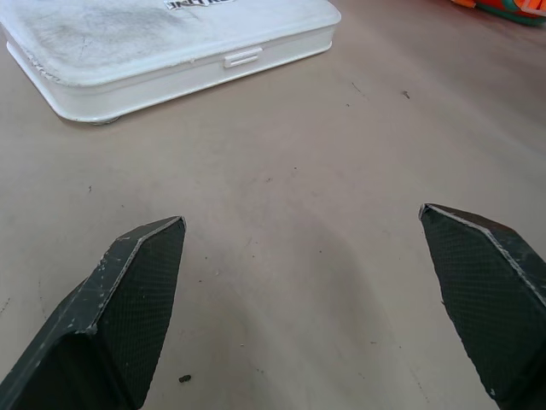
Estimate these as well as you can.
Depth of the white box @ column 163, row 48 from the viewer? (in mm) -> Roughly 161 millimetres from the viewpoint.
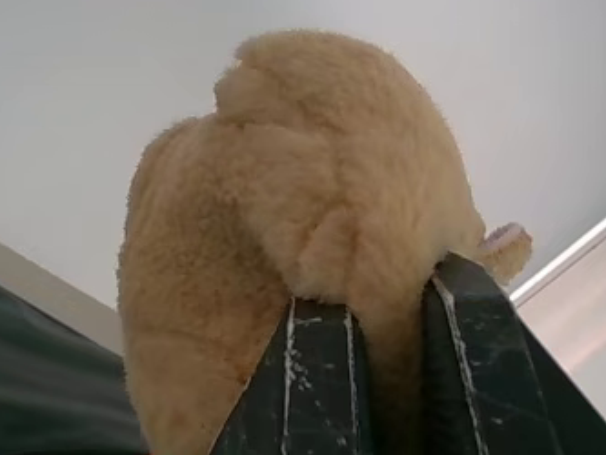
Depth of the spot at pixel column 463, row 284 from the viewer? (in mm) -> Roughly 83 millimetres from the viewpoint.
